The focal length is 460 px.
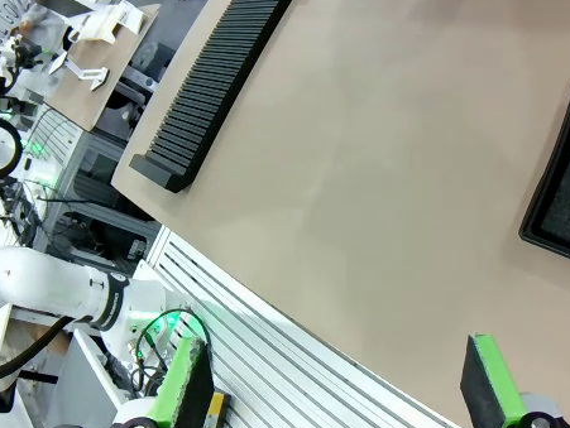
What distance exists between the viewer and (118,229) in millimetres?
2650

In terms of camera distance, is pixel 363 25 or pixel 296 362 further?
pixel 296 362

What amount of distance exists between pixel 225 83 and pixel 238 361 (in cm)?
52.1

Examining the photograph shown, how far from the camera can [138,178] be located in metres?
0.966

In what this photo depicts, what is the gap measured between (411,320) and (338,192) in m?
0.204

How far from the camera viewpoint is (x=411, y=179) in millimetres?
536

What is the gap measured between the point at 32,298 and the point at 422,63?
77.3cm

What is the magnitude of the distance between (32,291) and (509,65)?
0.850 meters

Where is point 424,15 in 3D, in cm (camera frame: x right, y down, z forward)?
(19.9, -29.3, 60.2)

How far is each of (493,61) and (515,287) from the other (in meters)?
0.285

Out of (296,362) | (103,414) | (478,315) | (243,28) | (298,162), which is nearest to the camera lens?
(478,315)

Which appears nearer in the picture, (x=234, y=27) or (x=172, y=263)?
(x=234, y=27)

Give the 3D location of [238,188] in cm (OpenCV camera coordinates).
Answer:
(-7.6, -4.1, 73.7)

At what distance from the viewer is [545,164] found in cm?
43.0

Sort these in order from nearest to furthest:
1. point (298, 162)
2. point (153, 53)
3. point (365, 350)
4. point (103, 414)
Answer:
1. point (365, 350)
2. point (298, 162)
3. point (103, 414)
4. point (153, 53)

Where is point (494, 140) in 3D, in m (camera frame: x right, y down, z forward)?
(0.239, -0.085, 0.477)

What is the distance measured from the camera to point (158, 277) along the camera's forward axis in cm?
105.0

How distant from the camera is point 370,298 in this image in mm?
520

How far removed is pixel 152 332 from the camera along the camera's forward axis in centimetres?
95.5

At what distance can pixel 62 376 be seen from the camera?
114.4 centimetres

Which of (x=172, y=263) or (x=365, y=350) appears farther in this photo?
(x=172, y=263)

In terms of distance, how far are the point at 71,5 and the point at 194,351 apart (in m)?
2.152

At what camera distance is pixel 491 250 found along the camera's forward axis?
0.444 metres
